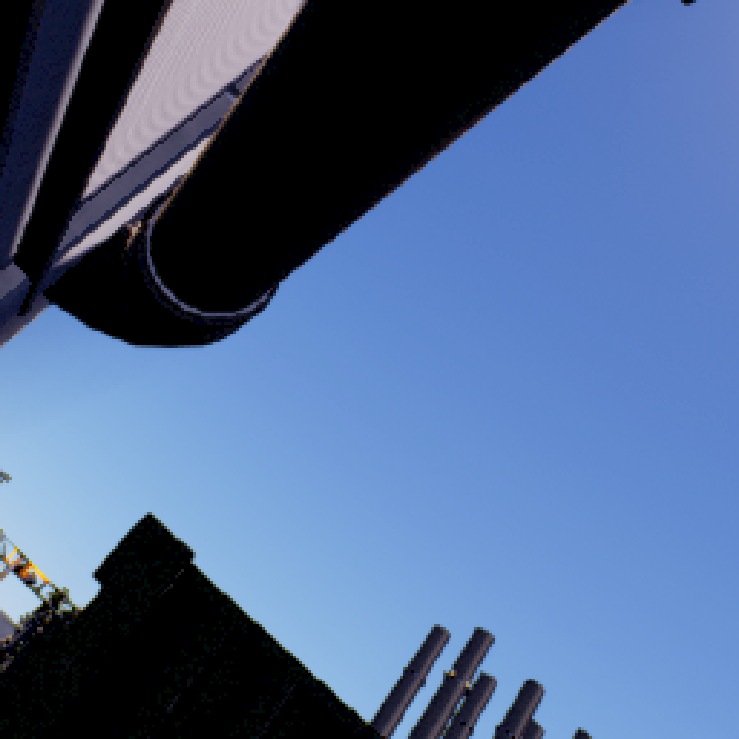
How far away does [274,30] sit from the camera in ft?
24.5

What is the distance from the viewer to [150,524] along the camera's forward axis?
267 cm

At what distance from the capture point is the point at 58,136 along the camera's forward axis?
16.3ft

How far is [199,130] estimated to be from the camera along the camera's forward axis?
7990 millimetres

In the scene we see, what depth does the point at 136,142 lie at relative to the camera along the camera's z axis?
6923 millimetres

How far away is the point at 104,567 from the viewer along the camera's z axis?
2.60m
